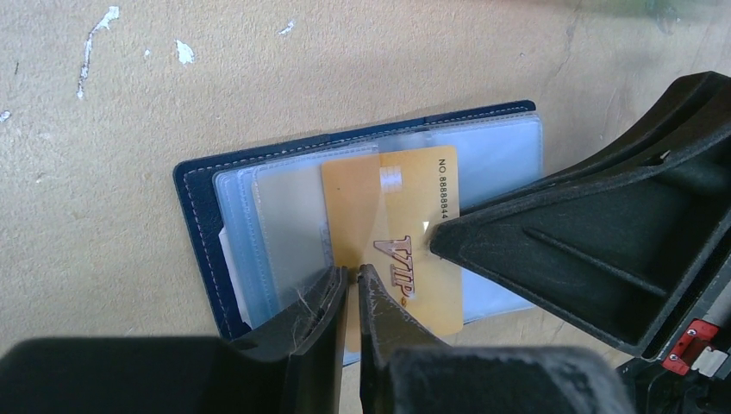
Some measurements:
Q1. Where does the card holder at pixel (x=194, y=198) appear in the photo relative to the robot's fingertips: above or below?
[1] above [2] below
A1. 1

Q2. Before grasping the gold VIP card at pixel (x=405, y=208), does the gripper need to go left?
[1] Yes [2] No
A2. 2

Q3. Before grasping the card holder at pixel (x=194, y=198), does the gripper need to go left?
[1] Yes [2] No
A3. 1

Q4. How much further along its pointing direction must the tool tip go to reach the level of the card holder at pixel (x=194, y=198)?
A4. 0.9 cm

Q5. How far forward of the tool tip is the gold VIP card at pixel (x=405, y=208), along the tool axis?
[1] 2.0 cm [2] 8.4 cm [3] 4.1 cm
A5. 1

